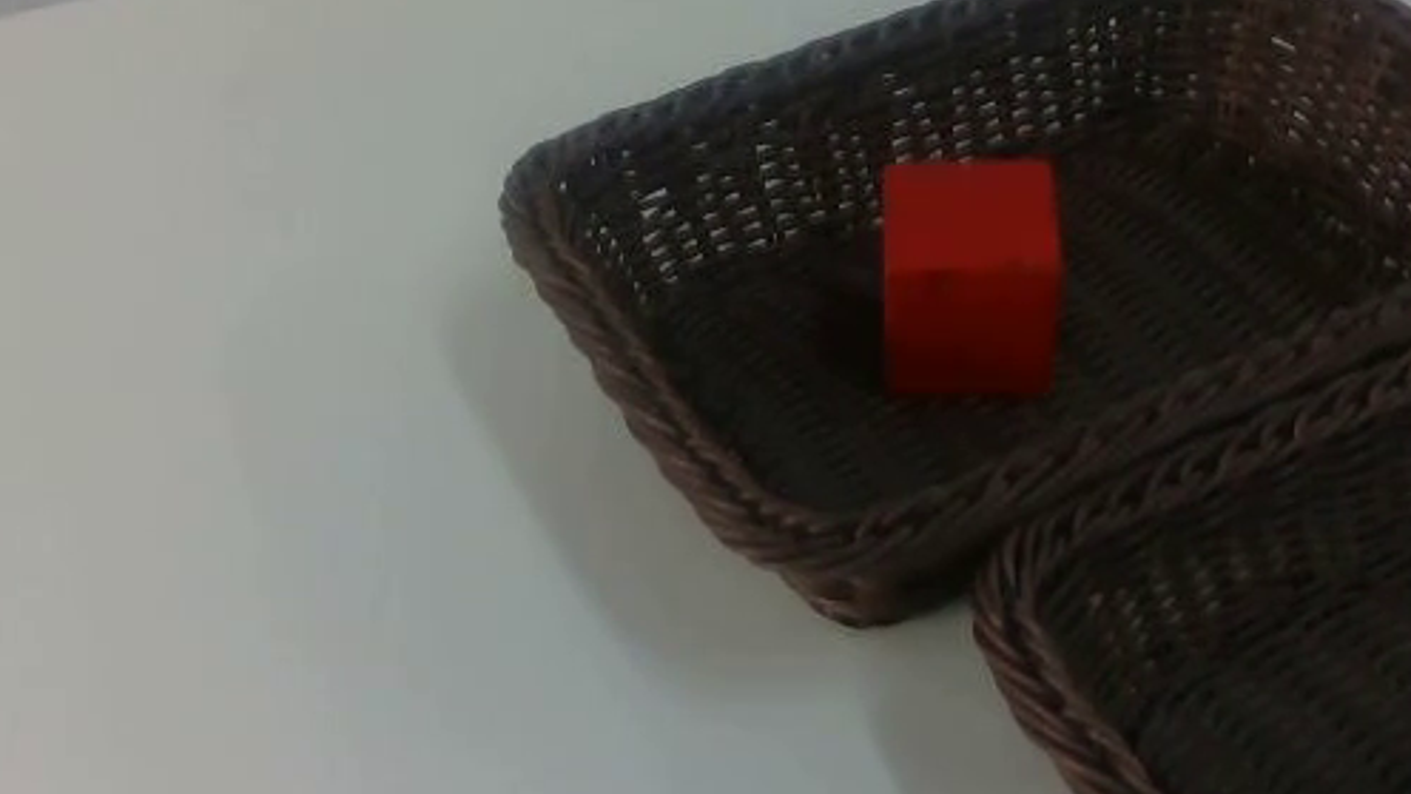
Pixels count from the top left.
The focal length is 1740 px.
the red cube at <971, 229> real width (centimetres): 4.9
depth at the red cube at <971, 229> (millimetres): 490
